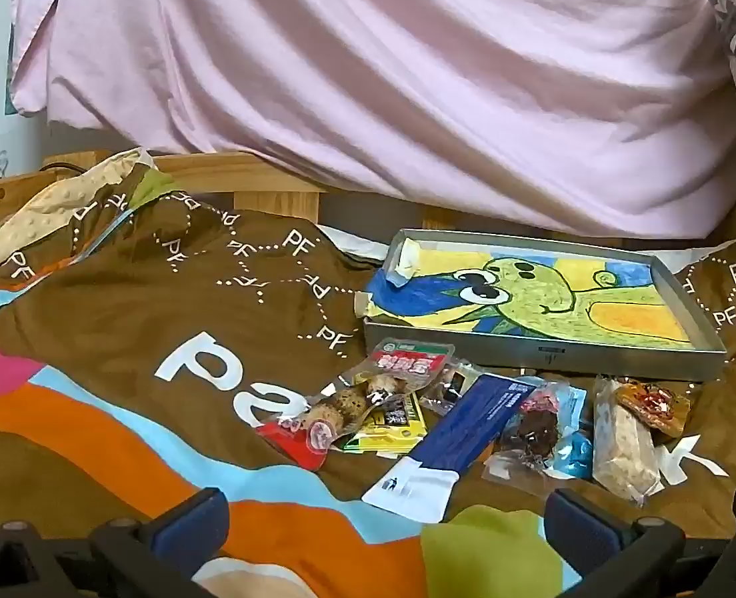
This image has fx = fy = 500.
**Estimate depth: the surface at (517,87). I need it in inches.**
24.5in.

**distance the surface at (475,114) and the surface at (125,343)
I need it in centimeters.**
50.4cm.

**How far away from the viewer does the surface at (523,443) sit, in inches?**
11.8in.

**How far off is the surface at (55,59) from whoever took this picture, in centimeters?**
53.0cm.

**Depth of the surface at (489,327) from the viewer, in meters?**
0.486m.

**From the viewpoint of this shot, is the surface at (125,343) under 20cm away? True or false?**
False.

